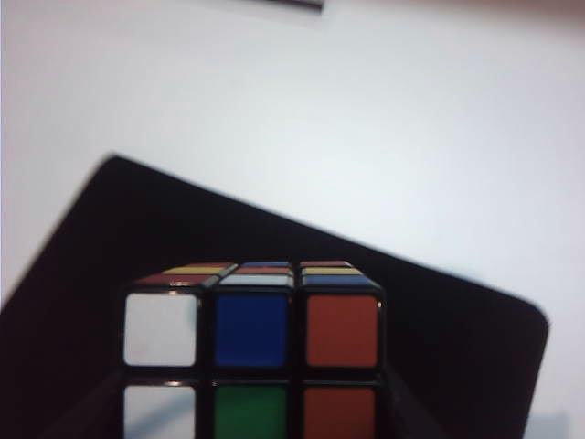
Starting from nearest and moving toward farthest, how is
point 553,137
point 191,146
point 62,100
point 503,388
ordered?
point 503,388
point 553,137
point 191,146
point 62,100

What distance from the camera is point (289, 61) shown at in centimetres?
38.4

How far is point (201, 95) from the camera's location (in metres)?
0.387

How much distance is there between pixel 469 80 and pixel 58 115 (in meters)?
0.380

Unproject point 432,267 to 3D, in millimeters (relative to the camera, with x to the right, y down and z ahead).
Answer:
(92, 33, 283)

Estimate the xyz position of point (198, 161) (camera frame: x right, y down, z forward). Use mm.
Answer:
(-85, -49, 356)

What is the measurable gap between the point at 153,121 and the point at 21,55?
0.682 feet

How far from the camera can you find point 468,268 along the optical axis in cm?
27.9

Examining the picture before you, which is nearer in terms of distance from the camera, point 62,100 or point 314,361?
point 314,361

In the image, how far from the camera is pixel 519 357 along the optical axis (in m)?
0.251

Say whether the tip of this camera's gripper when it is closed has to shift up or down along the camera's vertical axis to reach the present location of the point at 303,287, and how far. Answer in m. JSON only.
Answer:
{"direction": "up", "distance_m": 0.022}

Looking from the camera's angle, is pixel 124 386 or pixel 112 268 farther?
pixel 112 268

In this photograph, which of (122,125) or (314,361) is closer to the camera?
(314,361)

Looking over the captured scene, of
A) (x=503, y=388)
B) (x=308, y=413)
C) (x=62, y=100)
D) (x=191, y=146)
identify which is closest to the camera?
(x=308, y=413)

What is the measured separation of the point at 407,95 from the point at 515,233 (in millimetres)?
140

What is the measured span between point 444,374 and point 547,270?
0.096 meters

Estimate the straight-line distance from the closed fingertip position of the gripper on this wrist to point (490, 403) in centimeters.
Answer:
20.4

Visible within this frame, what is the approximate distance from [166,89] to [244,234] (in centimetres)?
17.9

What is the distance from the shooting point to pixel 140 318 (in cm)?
8.8

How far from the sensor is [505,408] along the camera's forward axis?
24.1 centimetres

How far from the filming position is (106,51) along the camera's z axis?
1.429 feet

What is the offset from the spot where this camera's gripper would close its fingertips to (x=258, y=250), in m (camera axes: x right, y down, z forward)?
(-0.021, -0.013, 0.215)

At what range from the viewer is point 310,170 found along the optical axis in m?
0.333

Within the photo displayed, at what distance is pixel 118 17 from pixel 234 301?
472mm

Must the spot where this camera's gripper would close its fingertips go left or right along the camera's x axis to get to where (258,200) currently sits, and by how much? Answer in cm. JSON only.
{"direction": "left", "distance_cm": 2.3}

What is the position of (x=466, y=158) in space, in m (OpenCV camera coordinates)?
(0.126, -0.045, 0.312)

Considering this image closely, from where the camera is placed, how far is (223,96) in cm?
38.1
